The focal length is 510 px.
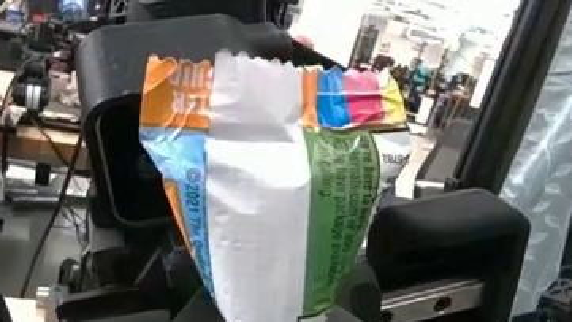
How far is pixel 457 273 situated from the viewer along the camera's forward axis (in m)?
0.168

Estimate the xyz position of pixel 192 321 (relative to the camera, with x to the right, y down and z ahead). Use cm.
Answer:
(-1.5, 2.5, 7.7)

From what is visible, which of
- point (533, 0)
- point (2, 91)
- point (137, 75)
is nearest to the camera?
point (137, 75)

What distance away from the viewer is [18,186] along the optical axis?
95.84 inches

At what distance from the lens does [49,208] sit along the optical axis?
2364 mm

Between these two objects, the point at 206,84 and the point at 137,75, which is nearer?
the point at 206,84

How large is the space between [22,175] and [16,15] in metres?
0.937

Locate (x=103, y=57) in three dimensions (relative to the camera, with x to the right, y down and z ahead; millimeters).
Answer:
(-48, -27, 133)

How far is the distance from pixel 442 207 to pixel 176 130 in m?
0.107

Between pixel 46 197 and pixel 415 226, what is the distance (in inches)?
101.50

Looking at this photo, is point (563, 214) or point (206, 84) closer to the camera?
point (206, 84)

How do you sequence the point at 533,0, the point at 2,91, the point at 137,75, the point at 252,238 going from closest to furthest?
the point at 252,238 < the point at 137,75 < the point at 533,0 < the point at 2,91

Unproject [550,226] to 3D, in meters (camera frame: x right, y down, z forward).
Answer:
(1.147, 0.292, 2.384)

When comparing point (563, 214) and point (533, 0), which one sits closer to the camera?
point (533, 0)

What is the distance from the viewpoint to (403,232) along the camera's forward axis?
0.501 feet

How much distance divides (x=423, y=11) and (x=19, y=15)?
3841 millimetres

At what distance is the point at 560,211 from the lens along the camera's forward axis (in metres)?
2.371

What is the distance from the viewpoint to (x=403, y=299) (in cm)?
16.0

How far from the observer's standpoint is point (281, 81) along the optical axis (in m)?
0.082

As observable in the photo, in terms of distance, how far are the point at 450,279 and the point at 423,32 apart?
548.7 centimetres

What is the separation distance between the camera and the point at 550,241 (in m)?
2.368

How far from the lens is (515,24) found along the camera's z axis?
21.97 inches

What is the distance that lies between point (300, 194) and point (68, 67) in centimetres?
163.4
